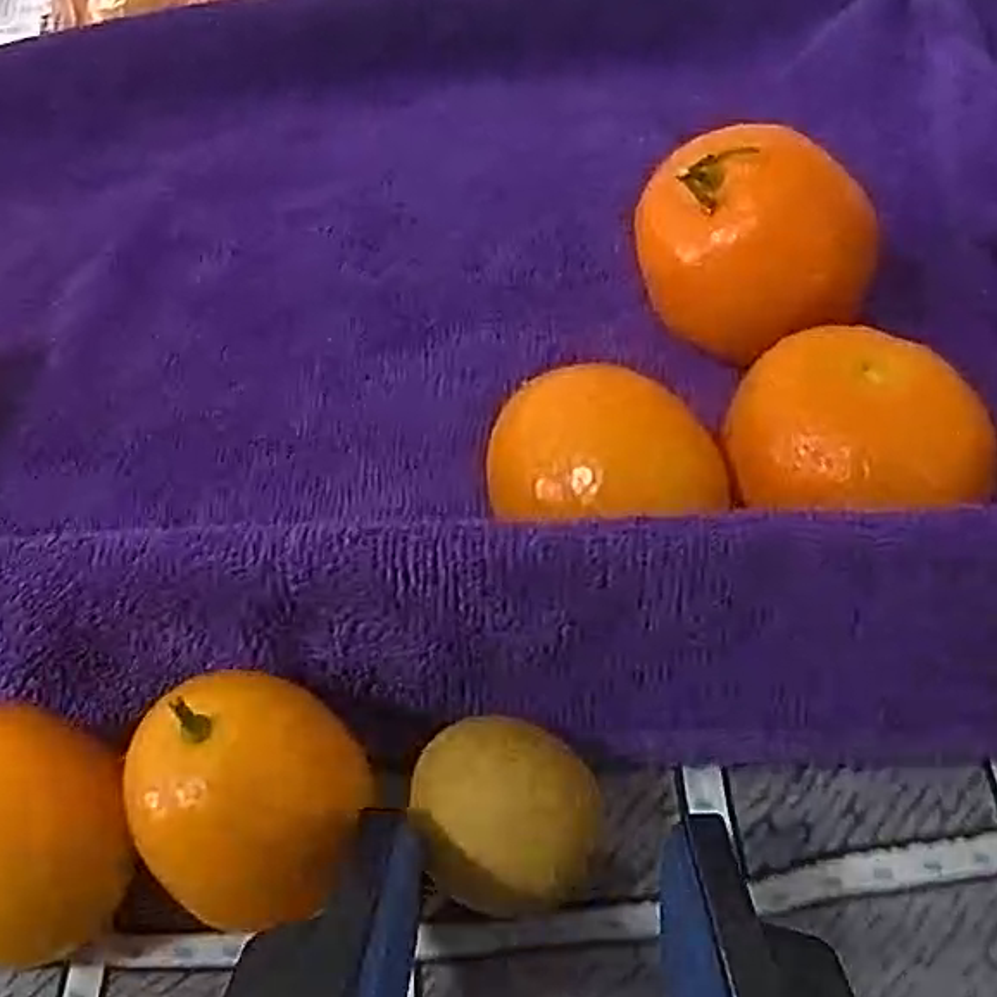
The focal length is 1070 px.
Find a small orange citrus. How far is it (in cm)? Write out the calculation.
Position in the image: (589, 438)
Endpoints: (487, 446), (710, 435)
Size in the image = sqrt((710 - 487)^2 + (446 - 435)^2) = 223 px
Real size ≈ 3.1 cm
Distance from the camera = focal length * real size / size in the image = 1070 * 3.1 / 223 = 14.9 cm
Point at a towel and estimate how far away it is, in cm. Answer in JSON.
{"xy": [254, 259], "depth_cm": 21.8}
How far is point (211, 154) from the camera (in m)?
0.254
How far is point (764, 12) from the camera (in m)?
0.246
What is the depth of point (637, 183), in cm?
22.2
